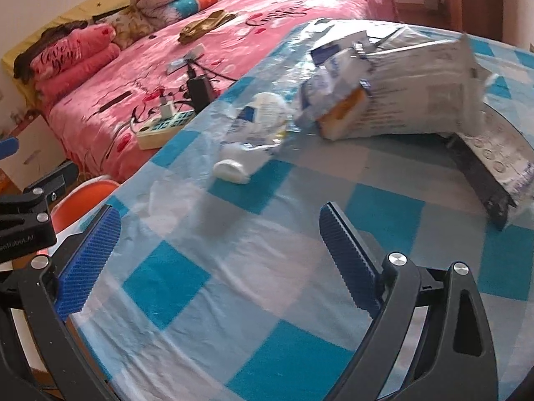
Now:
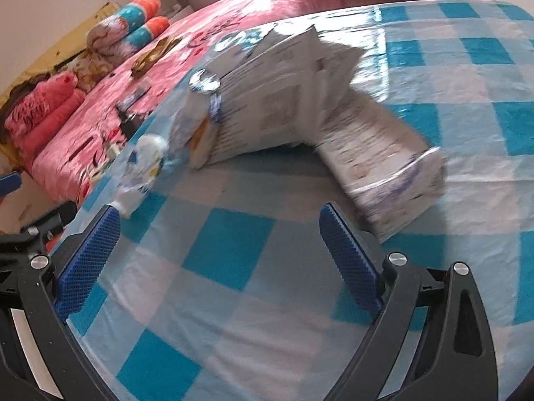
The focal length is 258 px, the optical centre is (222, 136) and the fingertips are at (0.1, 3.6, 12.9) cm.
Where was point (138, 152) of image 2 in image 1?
[257, 109]
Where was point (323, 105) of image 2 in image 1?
[481, 107]
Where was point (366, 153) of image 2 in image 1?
[500, 154]
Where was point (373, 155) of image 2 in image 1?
[504, 157]
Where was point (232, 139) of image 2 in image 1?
[386, 117]
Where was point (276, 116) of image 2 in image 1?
[442, 106]
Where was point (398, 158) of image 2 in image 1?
[521, 163]
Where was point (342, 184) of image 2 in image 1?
[492, 174]
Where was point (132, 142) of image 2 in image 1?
[225, 100]
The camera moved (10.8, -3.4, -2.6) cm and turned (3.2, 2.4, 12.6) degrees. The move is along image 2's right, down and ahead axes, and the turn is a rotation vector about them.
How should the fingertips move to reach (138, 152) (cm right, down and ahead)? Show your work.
In image 1: (257, 109)
Lens distortion: small
With the camera's turn undone = (257, 109) rotated by (-3.2, -2.4, -12.6) degrees = (241, 118)
Disparity in x = 241 - 138 = 103 px
Pixels from centre = 241 - 222 = 19 px
Depth = (focal length · move right - pixels from centre · move ahead) / disparity = (258 · 10.8 - 19 · (-2.6)) / 103 = (2786.4 - (-49.4)) / 103 = 2835.8 / 103 = 27.5 cm
Right of the camera ≈ -9.4 cm
Down from the camera ≈ 1.8 cm
Offset = (right, down, depth) - fingertips = (-9.4, 1.8, 27.5) - (0.1, 3.6, 12.9) = (-9.5, -1.8, 14.6) cm
If I closed now, would that point be between the fingertips? no
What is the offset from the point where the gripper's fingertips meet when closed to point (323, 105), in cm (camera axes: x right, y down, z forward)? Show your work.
In image 1: (481, 107)
Lens distortion: too large to triangulate
Estimated depth ≈ 14.5 cm
Right of the camera ≈ 6.1 cm
Down from the camera ≈ -1.8 cm
Offset = (right, down, depth) - fingertips = (6.1, -1.8, 14.5) - (0.1, 3.6, 12.9) = (6.0, -5.4, 1.6) cm
If I closed now, would that point be between the fingertips? no
